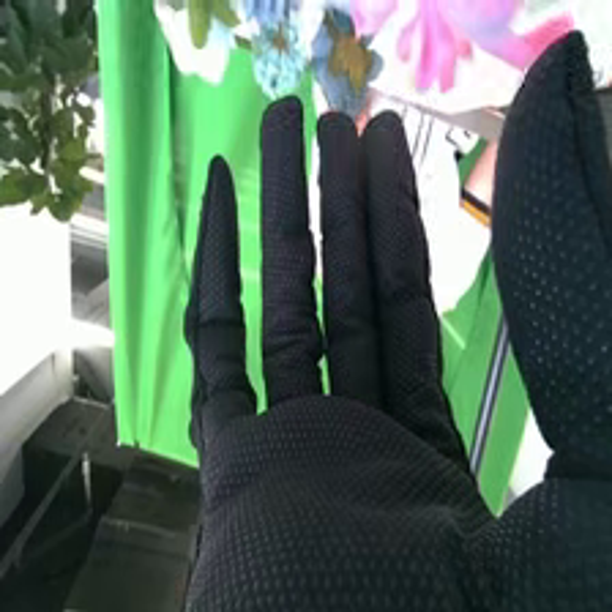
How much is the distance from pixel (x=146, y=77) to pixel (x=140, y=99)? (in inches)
1.8
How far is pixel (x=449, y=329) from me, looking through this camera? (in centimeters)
136.2
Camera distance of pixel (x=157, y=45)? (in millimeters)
1010
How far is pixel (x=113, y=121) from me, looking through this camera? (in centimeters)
103.2
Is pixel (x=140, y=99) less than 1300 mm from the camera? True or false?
True.
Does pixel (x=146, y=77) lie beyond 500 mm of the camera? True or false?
True.
